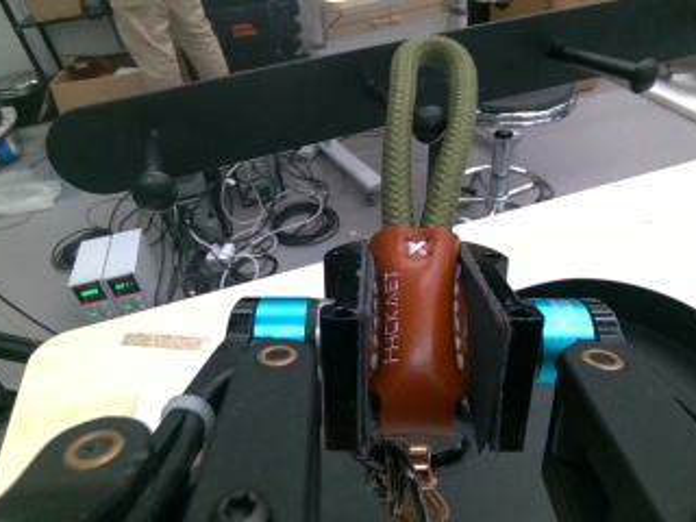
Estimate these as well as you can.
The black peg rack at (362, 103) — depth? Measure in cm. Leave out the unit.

15.0

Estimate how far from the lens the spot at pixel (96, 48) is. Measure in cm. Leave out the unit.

241.8

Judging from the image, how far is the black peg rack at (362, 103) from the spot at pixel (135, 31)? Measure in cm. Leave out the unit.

191.3

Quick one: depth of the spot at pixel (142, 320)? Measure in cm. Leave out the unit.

37.5

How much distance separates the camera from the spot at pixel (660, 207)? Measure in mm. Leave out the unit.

402

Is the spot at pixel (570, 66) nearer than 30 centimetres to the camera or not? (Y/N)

Y

